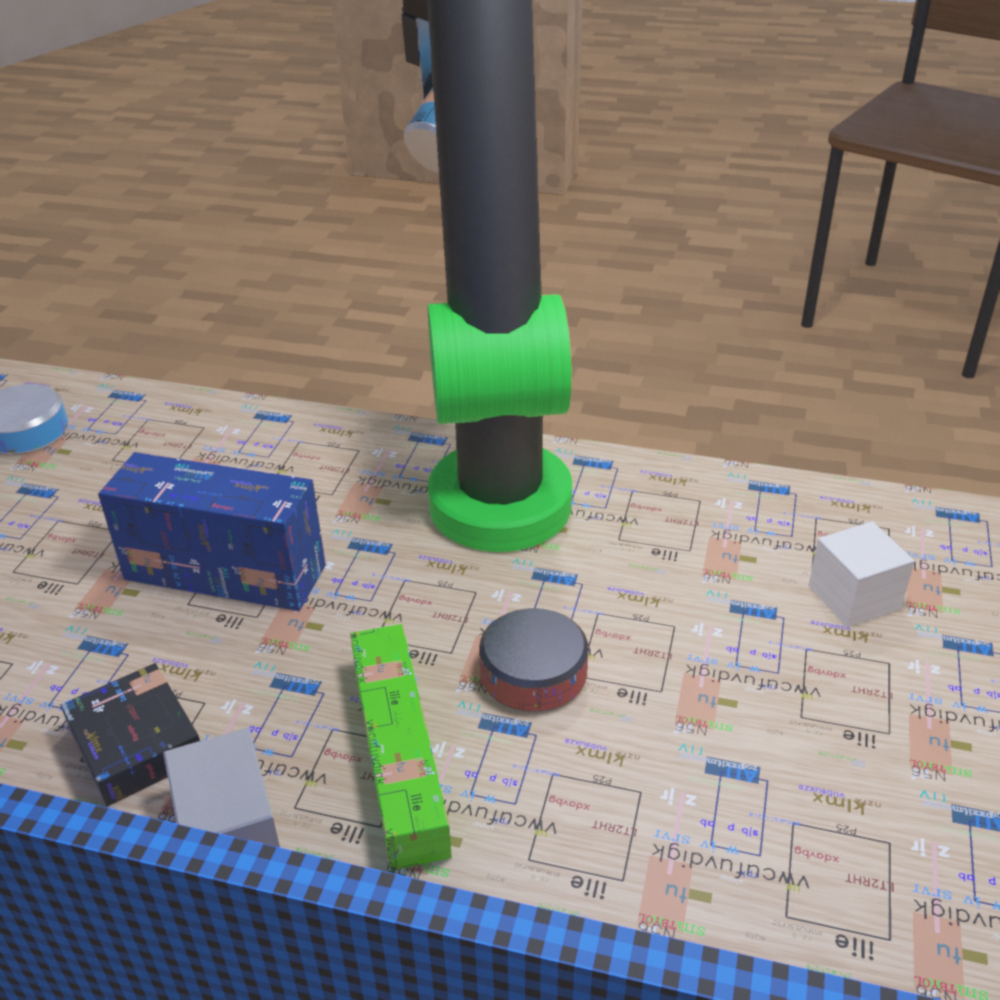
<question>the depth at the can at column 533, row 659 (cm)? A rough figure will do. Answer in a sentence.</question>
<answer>The depth is 86 cm.</answer>
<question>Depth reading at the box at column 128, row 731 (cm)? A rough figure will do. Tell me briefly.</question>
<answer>Somewhere near 82 cm.</answer>
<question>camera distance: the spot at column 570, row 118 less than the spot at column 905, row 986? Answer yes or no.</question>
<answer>No</answer>
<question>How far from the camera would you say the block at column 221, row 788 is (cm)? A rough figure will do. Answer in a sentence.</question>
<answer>It's roughly 76 cm from the lens.</answer>
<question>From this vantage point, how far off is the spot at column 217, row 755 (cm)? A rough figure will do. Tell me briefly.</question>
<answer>Roughly 78 cm.</answer>
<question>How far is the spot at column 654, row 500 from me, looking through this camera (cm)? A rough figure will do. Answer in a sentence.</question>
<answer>The camera is 106 cm from the spot at column 654, row 500.</answer>
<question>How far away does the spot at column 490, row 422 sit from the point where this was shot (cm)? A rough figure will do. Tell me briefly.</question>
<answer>Looks like 95 cm.</answer>
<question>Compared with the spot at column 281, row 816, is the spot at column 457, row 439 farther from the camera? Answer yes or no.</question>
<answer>Yes</answer>
